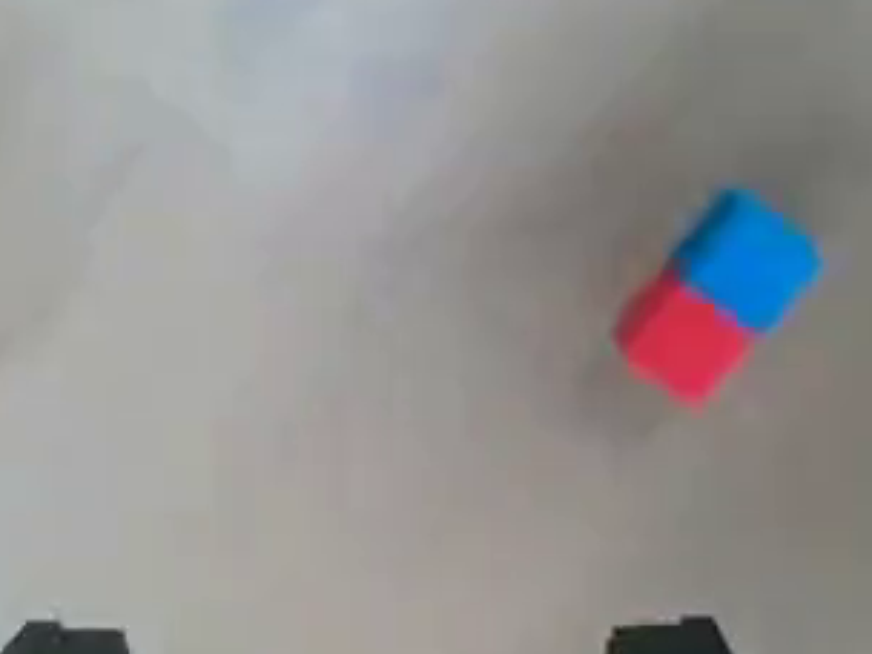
Please compute the straight-line distance between the red block near (678, 337) and the blue magnetic block near (747, 259). [mm] Roughly is fine.
Answer: About 37 millimeters.
Could a parallel gripper set to 60 millimeters close around the red block near (678, 337)? True or false?
Answer: True.
Ignore everything else; how wide is the blue magnetic block near (747, 259)? [mm] Roughly is fine.
Answer: About 45 millimeters.
How much distance separates the camera from the red block near (678, 337)? [mm] Roughly is fine.
Answer: About 400 millimeters.
